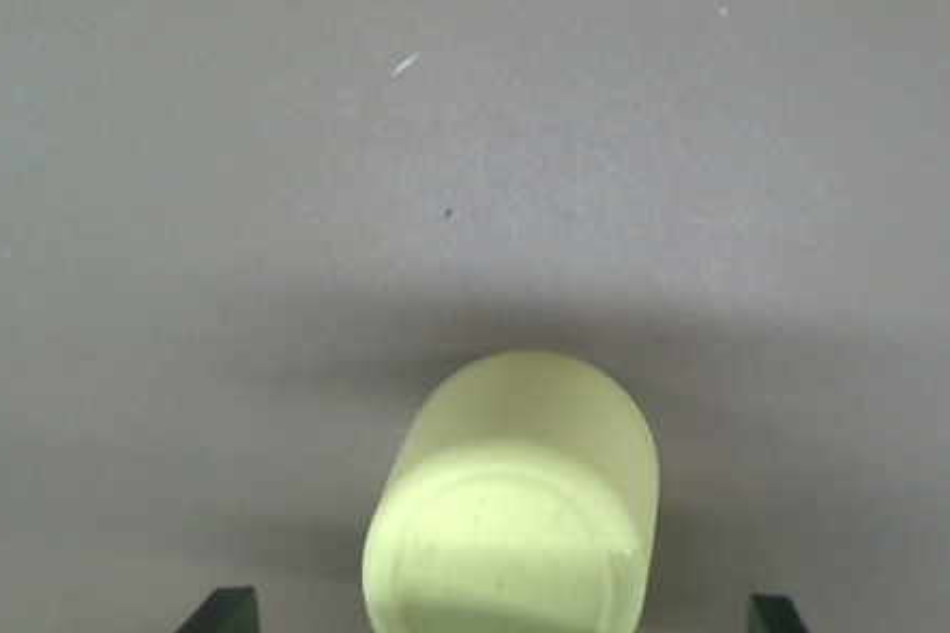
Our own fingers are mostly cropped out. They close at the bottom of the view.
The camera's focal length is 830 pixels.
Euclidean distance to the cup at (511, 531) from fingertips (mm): 18
